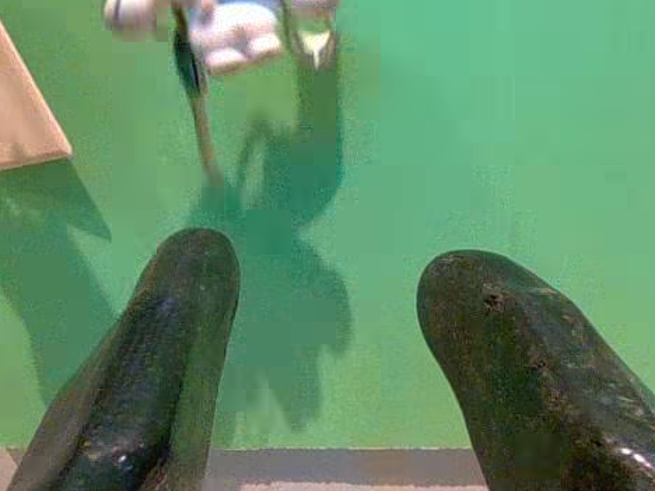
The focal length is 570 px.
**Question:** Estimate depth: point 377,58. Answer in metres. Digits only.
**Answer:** 0.194

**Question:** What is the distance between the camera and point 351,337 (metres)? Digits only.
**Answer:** 0.269

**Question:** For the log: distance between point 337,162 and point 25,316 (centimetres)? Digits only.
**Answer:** 17.5

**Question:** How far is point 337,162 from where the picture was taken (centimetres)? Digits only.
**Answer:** 21.7

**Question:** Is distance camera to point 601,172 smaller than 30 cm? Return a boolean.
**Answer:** true

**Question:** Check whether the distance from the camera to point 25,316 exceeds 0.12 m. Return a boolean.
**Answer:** true

